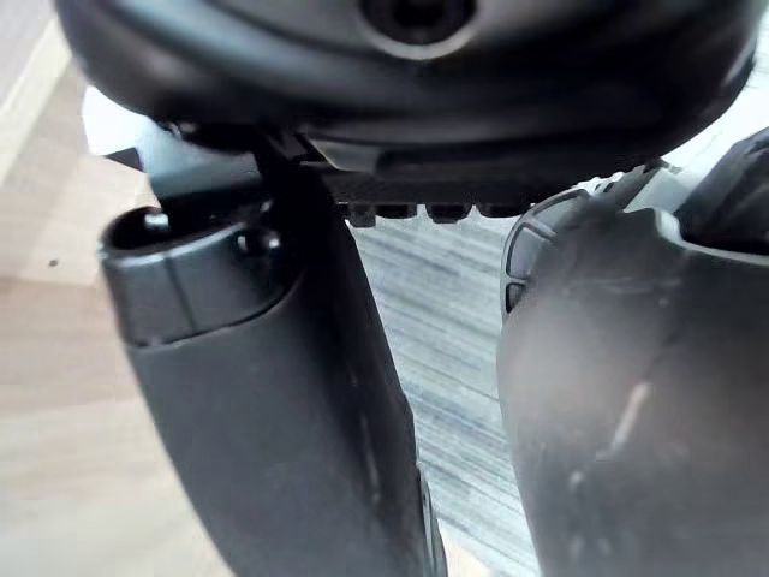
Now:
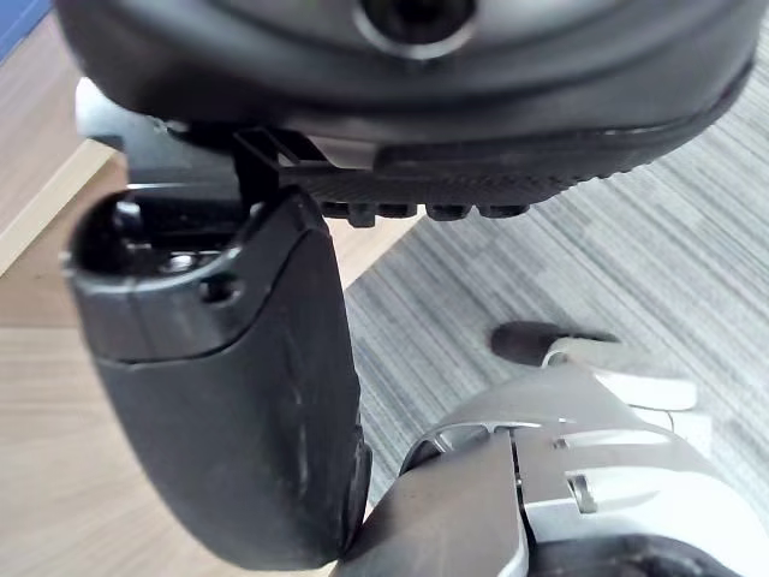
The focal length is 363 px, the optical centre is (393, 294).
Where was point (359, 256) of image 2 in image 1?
hidden
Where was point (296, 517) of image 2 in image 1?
on the gripper
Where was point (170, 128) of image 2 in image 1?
moved
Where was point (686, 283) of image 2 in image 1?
hidden
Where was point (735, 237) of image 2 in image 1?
hidden
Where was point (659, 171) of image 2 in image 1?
hidden
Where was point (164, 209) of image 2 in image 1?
on the gripper
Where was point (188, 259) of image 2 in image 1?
moved
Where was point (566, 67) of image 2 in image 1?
moved
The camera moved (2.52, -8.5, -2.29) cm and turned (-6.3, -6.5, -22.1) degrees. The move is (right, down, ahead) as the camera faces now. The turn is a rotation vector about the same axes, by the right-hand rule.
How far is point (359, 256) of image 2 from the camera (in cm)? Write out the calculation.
In image 1: hidden, so can't triangulate
Depth by eye ≈ 64.6 cm
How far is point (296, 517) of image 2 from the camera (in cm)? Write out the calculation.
In image 1: it moves with the camera, so can't triangulate
Depth by eye ≈ 6.4 cm
